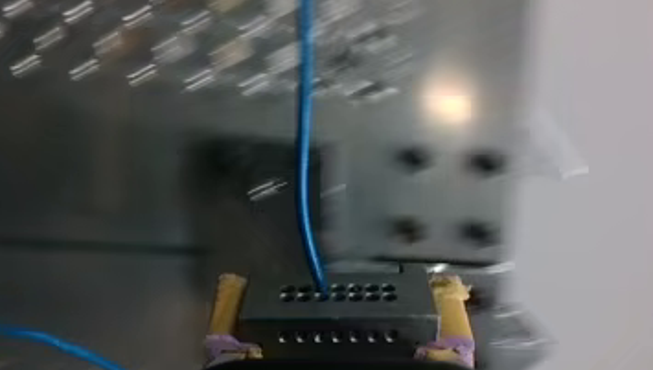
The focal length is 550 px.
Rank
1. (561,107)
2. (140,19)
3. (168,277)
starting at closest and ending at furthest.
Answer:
(140,19)
(168,277)
(561,107)

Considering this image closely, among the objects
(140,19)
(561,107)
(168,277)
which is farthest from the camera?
(561,107)

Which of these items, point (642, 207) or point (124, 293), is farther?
point (642, 207)

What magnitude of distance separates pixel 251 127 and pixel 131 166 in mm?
47

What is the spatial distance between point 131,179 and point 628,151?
0.222 metres

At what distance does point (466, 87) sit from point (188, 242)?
0.123 m

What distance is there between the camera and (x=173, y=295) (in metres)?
0.222

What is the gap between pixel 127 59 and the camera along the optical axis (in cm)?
20.2

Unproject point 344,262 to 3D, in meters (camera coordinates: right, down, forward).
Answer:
(0.007, 0.031, 0.224)

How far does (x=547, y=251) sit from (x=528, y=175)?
0.139ft

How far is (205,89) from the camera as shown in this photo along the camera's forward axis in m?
0.206

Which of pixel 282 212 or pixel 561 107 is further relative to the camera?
pixel 561 107

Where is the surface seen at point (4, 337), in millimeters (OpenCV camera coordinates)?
(-129, 61, 221)

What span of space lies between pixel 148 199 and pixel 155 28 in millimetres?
62

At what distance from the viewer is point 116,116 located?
0.206 meters

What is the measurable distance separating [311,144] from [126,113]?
0.069m

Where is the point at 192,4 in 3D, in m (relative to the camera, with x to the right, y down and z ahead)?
(-0.047, -0.063, 0.200)

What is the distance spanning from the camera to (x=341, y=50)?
20.7 centimetres

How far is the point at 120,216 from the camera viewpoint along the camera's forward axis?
0.700ft

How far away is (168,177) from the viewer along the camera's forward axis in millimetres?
211

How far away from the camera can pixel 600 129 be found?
257mm

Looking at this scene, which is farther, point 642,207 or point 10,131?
point 642,207

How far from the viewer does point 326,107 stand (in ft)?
0.691
